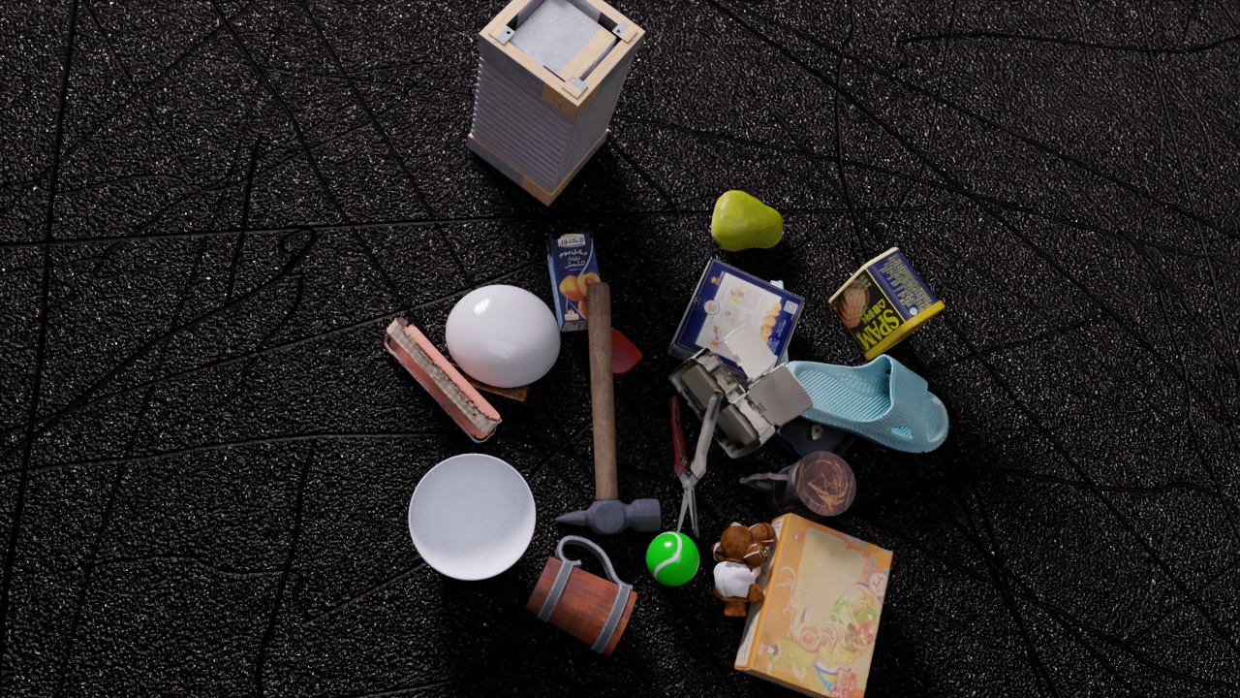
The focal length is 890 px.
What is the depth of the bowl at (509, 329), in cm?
113.8
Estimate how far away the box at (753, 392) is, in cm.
112.2
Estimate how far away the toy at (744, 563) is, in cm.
110.0
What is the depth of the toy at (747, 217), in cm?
127.5
